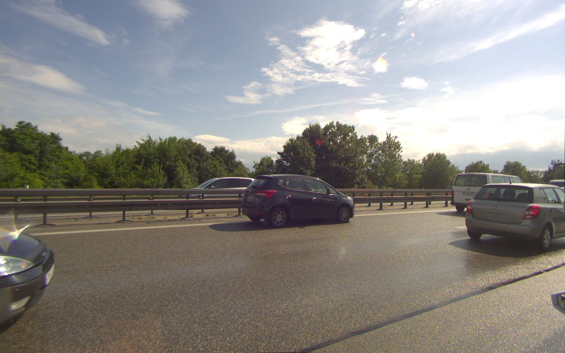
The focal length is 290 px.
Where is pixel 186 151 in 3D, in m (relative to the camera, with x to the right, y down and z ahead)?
(-19.50, -5.15, 57.67)

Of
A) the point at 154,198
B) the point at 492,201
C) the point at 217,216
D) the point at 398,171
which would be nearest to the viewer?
the point at 492,201

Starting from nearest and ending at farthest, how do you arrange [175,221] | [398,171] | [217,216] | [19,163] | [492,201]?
[492,201] < [175,221] < [217,216] < [19,163] < [398,171]

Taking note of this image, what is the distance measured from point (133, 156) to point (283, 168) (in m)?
35.3

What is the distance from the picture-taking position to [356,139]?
52.2 m

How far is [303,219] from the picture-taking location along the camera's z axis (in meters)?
10.0

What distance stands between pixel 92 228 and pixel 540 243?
10.7 metres

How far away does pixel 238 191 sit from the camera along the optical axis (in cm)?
888

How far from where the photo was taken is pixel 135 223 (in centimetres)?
861

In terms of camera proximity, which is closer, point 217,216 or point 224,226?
point 224,226

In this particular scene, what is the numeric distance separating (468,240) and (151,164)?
159 feet

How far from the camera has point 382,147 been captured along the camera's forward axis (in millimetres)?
52029

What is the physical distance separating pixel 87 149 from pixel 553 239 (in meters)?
85.2

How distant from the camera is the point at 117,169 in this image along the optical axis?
48476 millimetres

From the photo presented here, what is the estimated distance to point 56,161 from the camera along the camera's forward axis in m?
50.2

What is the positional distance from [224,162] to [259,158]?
31692 millimetres

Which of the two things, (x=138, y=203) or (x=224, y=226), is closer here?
(x=224, y=226)

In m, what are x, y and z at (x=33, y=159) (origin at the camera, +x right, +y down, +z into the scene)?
(-38.81, -2.77, 44.70)

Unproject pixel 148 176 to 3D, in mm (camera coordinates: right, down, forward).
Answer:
(-21792, -314, 46397)

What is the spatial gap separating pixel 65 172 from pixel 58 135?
6166 mm

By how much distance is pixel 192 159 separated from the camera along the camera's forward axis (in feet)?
179

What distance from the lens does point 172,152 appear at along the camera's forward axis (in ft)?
174

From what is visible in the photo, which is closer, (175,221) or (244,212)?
(244,212)
